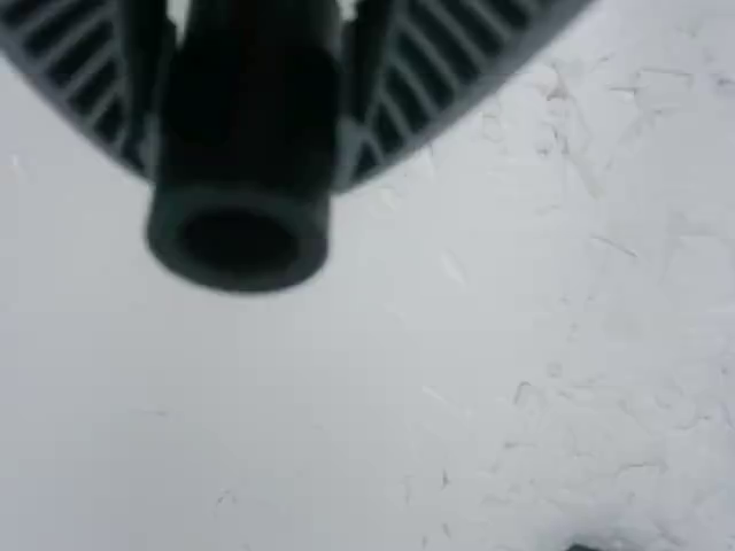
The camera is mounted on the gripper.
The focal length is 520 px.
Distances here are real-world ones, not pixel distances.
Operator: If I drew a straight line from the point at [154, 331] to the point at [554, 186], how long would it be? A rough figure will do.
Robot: Close to 22 cm.
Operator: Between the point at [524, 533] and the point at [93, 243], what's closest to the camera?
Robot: The point at [524, 533] is closer.
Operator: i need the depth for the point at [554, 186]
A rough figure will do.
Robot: Approximately 27 cm.
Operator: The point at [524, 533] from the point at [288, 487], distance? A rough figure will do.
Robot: ~11 cm
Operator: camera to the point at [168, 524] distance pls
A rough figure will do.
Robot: The camera is 24 cm from the point at [168, 524].
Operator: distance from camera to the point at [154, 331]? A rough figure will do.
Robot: 27 cm from the camera.
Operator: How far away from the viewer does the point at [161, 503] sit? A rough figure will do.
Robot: The depth is 25 cm.
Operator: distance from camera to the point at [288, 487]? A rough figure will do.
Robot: Approximately 24 cm.
